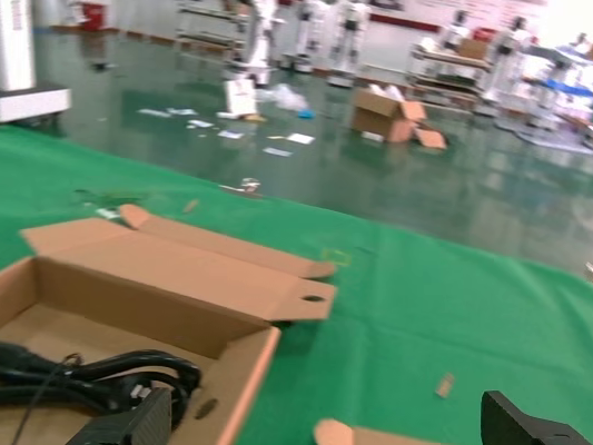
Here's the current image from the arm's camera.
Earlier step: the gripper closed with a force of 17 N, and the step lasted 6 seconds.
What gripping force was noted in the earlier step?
17 N
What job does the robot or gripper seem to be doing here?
It seems to be packing or unpacking black cables at a cardboard box.
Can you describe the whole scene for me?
An open cardboard box holding black cables sits on a green-covered surface, with dark gripper fingers showing at the bottom edge. Behind it is a shiny green floor with scattered papers and another cardboard box. Blurry equipment and shelving stand along the far side of the room.
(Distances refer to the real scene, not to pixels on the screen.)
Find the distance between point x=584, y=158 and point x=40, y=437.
5.5 m
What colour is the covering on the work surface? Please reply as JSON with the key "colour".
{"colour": "green"}
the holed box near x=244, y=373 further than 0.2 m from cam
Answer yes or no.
yes
